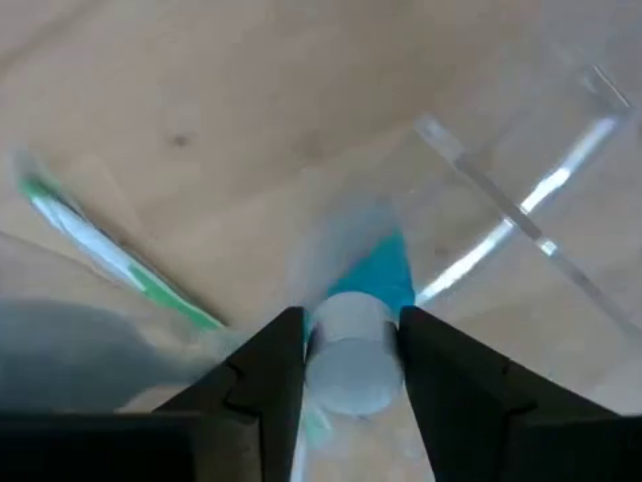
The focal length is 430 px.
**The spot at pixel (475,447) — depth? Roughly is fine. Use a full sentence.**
Seen from the camera, the spot at pixel (475,447) lies at a depth of 7 cm.

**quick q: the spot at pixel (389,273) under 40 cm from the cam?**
Yes.

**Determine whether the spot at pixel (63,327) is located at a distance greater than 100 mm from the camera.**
Yes.

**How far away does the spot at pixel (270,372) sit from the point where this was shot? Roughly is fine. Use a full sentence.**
The range from the camera to the spot at pixel (270,372) is 7 cm.

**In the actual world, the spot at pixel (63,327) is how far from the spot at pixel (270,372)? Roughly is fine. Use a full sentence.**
The distance of the spot at pixel (63,327) from the spot at pixel (270,372) is about 20 cm.

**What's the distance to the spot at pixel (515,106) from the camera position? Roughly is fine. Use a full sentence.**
From where the picture was taken, the spot at pixel (515,106) is about 16 cm away.

